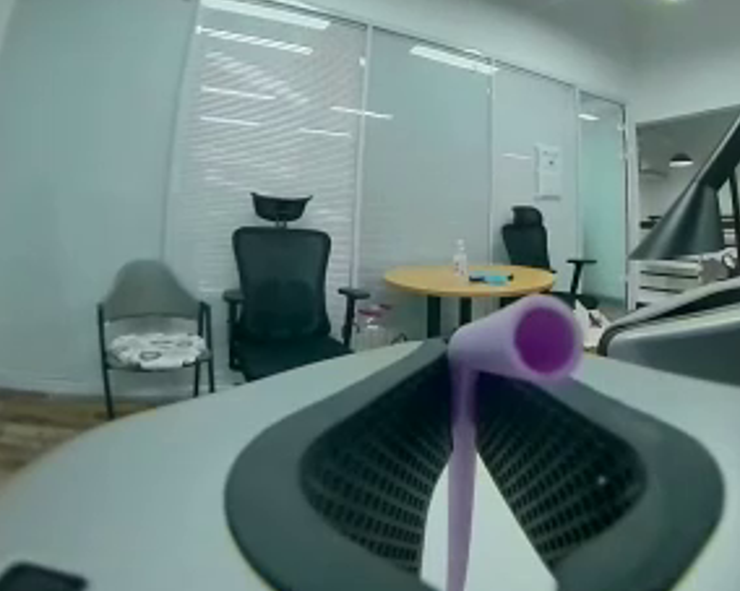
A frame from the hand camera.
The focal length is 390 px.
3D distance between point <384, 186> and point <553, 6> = 2.575 meters
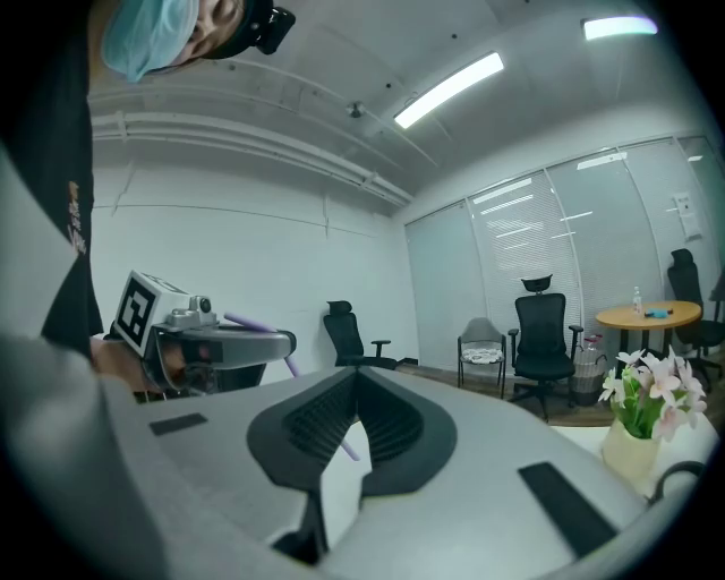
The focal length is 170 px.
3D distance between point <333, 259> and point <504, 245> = 2.156 meters
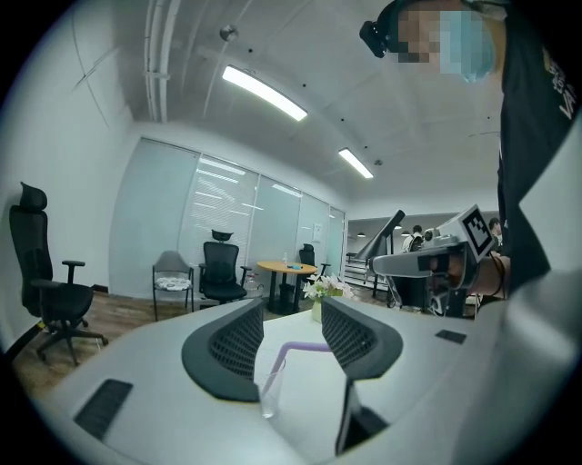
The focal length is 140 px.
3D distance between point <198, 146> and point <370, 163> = 4.093 meters
